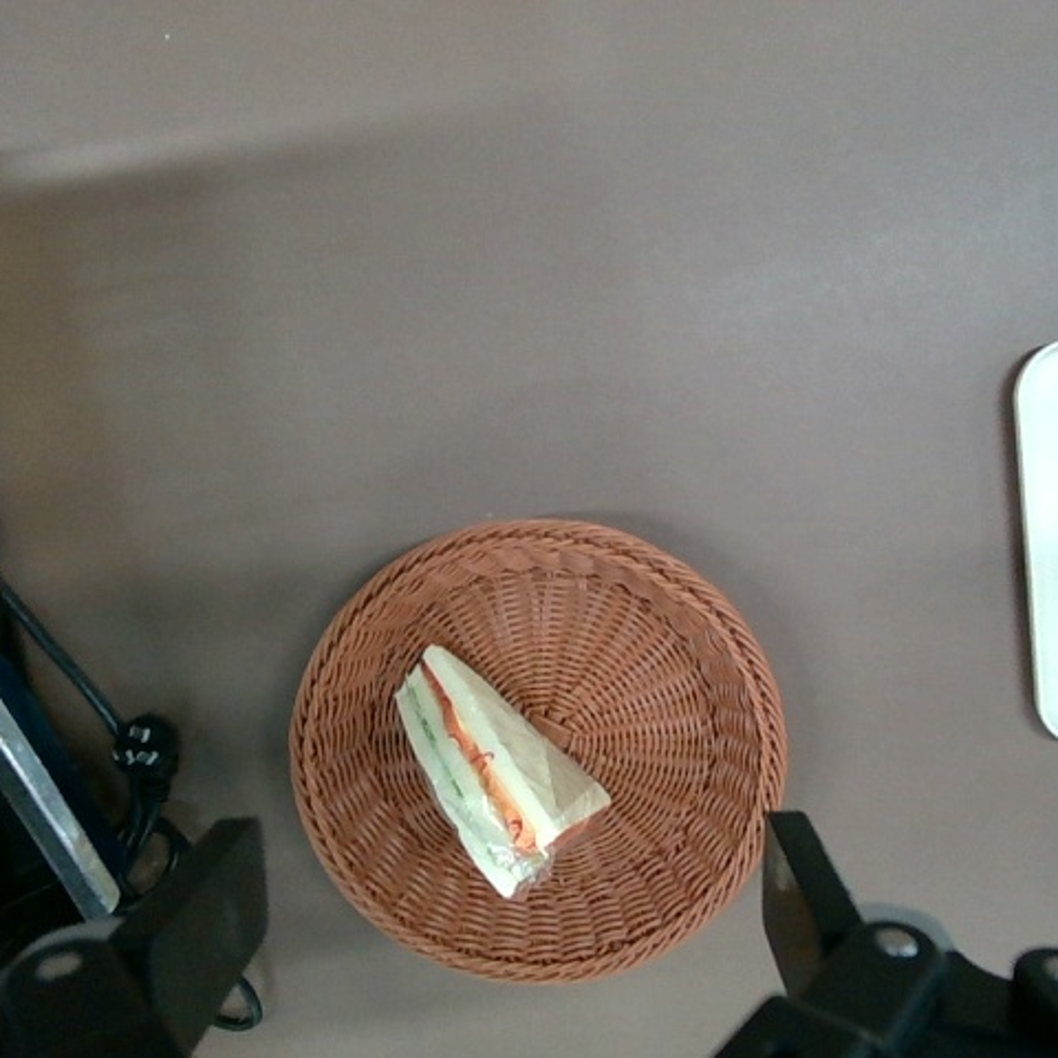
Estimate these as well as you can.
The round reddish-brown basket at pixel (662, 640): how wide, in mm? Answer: 291 mm
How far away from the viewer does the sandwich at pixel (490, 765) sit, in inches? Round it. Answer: 18 in
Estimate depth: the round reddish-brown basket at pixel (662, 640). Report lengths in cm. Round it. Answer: 54 cm
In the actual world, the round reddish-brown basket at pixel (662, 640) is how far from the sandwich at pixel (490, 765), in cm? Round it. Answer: 14 cm
